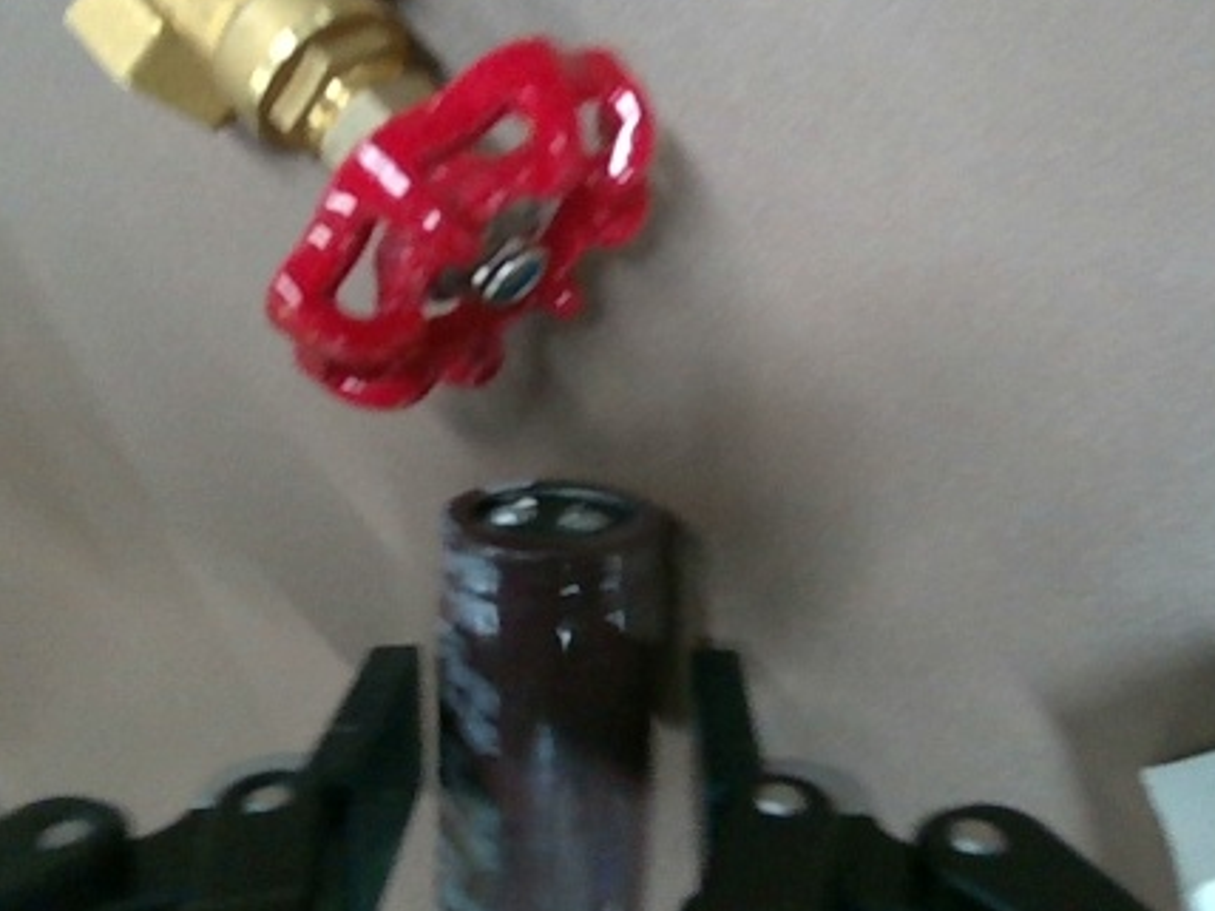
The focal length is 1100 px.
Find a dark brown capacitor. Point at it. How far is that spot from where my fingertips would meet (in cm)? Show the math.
Where the fingertips would meet: pixel (550, 748), depth ≈ 16.4 cm
Dark brown capacitor: pixel (557, 563), depth ≈ 13.4 cm
Forward = object depth - fingertip depth = 13.4 - 16.4 = -3.0 cm
Right of the fingertips ≈ 0.3 cm
Down from the fingertips ≈ -3.4 cm
Total distance = √(forward² + right² + down²) = √((-3.0)² + 0.3² + (-3.4)²) = 4.5 cm
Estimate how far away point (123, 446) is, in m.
0.174
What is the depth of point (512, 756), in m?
0.138
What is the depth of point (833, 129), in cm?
14.7
